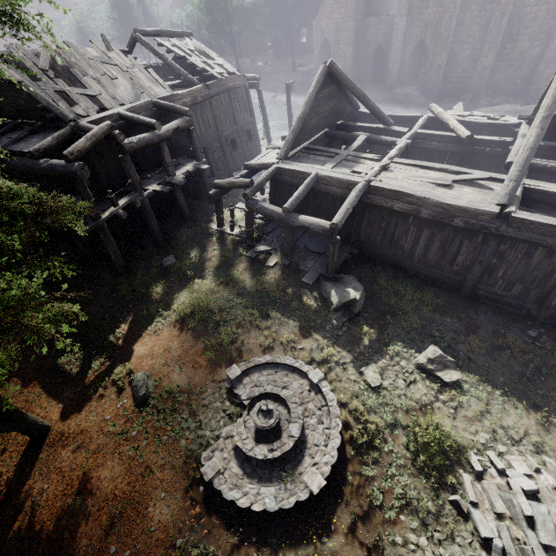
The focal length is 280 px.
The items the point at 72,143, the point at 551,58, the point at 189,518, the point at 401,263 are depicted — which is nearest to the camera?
the point at 189,518

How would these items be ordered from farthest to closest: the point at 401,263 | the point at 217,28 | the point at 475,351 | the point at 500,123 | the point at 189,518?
the point at 217,28, the point at 500,123, the point at 401,263, the point at 475,351, the point at 189,518

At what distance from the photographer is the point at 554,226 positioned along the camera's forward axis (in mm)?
8424

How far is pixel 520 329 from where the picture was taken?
10057 mm

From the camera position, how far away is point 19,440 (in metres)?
8.73

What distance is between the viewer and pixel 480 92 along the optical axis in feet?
95.5

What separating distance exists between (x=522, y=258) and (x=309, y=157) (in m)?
9.70

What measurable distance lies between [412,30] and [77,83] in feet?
110

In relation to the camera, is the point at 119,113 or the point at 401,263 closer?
the point at 401,263

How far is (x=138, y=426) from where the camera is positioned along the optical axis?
878cm

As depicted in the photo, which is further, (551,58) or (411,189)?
(551,58)

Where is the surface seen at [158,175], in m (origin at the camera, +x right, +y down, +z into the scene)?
(-6.47, -5.51, 15.17)

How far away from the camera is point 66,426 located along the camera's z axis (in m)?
8.93

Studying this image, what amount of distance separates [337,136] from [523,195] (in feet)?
30.2

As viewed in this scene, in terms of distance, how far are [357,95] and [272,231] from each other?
8251 mm

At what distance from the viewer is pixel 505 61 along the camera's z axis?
1059 inches

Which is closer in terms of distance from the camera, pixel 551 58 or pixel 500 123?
pixel 500 123

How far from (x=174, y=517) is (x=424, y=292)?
1112 cm

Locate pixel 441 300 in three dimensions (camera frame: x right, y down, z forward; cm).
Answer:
(636, 90, 1103)

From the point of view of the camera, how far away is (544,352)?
9248 millimetres

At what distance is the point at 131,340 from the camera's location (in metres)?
11.0

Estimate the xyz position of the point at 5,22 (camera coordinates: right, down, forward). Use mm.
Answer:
(-3981, -3734, 4096)

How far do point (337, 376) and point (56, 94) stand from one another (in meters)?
17.5
